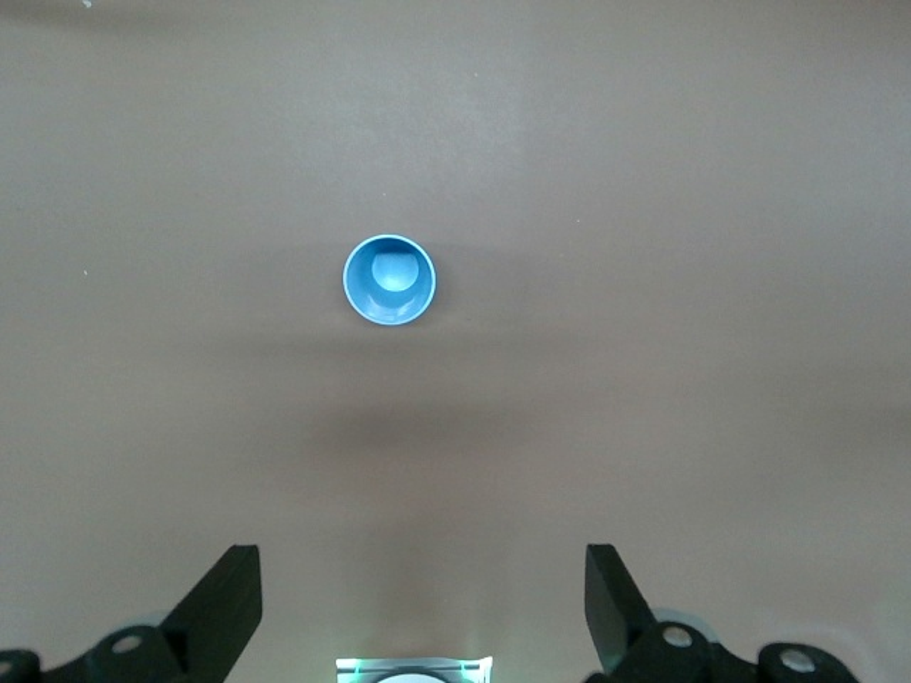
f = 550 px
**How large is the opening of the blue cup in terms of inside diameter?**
77 mm

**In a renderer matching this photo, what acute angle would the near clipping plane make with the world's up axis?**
76°

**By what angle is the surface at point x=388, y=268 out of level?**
3°

